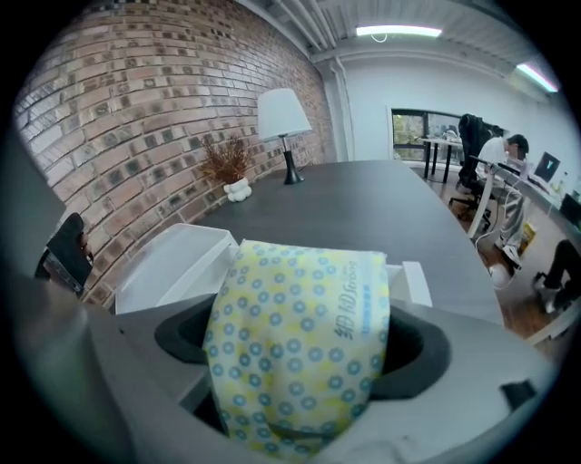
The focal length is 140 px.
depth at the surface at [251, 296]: 2.6 in
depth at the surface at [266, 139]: 18.2 in
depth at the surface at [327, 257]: 3.0 in
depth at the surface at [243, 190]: 21.6 in
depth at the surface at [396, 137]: 94.4 in
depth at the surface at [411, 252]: 6.9 in
